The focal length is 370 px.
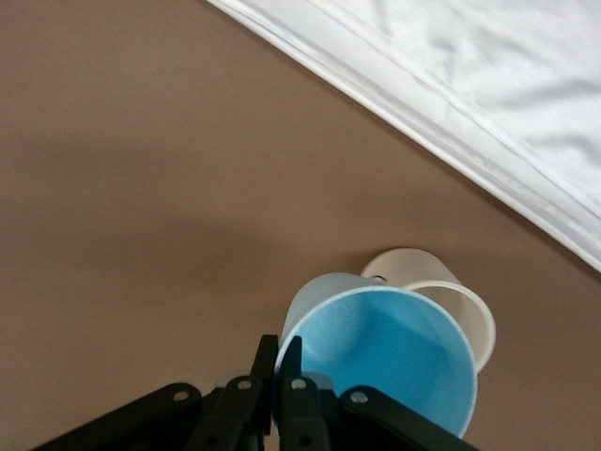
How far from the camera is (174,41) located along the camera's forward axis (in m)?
0.29

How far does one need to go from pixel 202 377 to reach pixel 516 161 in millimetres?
363

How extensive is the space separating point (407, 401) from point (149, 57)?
308 mm

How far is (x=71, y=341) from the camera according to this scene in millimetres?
374

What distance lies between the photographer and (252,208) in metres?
0.33

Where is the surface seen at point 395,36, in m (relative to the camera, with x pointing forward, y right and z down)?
(0.280, 0.072, -0.150)

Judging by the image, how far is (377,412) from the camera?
102 mm

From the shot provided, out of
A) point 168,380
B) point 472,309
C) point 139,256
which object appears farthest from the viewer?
point 168,380

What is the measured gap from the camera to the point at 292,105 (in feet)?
0.99

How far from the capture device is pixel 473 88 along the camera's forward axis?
11.35 inches

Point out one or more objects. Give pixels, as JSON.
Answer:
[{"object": "white mug", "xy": [441, 302]}]

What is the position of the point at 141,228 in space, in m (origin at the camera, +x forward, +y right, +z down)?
(0.336, -0.150, -0.001)

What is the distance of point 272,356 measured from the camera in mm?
140

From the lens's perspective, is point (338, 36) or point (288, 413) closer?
point (288, 413)

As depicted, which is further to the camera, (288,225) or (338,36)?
(288,225)

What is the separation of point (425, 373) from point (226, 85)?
25.6cm

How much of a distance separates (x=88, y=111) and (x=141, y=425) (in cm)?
29.7

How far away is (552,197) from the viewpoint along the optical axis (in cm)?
31.0
